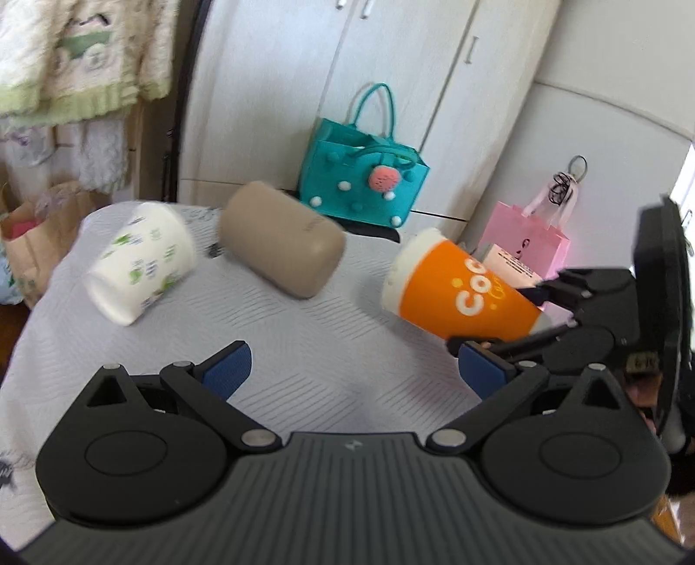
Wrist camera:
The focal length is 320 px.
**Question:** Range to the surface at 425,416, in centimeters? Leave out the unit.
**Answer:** 23.1

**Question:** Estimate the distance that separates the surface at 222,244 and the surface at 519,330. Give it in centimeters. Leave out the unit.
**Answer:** 26.8

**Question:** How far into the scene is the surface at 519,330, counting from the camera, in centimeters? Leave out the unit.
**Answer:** 22.1

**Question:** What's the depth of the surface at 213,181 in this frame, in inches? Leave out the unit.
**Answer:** 32.6

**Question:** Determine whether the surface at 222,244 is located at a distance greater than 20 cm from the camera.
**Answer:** Yes.

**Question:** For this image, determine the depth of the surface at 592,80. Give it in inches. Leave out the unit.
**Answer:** 27.3

